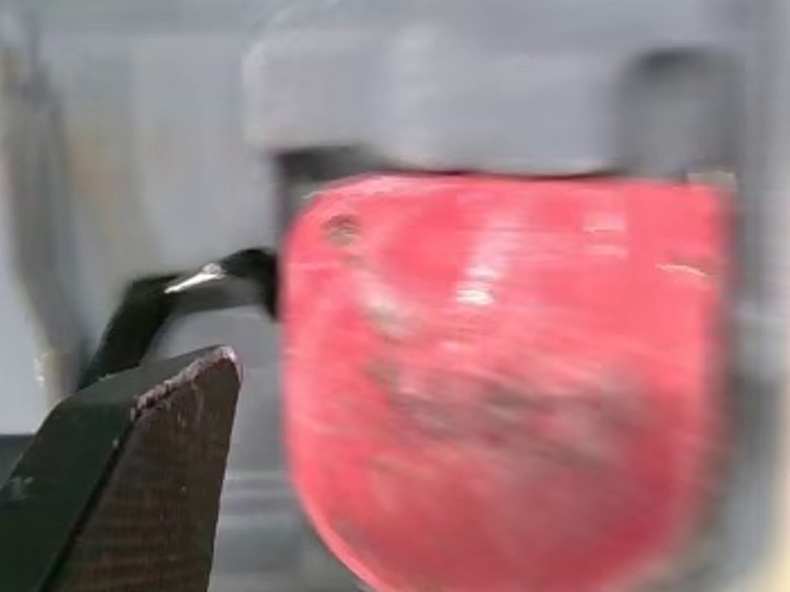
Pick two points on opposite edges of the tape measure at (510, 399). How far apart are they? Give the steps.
Physical size: about 5.5 cm
Edges: (283, 393), (720, 406)
Size in pixels = sqrt((720 - 283)^2 + (406 - 393)^2) = 437 px
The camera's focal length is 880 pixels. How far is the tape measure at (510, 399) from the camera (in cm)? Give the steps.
Distance from the camera = focal length * physical size / size in pixels = 880 * 5.5 / 437 = 11.1 cm
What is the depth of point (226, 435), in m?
0.099
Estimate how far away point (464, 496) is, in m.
0.108
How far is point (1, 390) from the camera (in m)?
0.115
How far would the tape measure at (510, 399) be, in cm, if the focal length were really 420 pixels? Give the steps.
Distance from the camera = focal length * physical size / size in pixels = 420 * 5.5 / 437 = 5.3 cm
